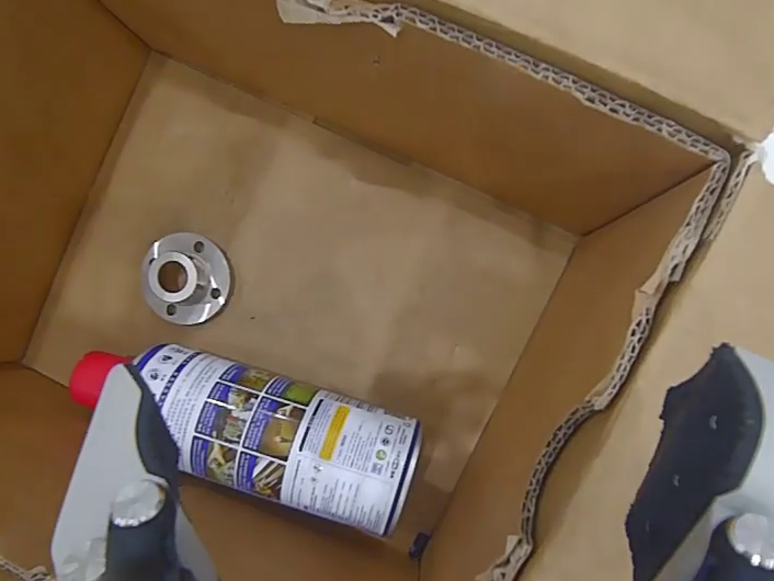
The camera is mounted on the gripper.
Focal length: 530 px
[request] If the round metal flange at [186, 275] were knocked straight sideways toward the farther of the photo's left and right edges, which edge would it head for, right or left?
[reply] Right
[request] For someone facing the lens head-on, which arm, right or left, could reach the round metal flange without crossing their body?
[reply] Right
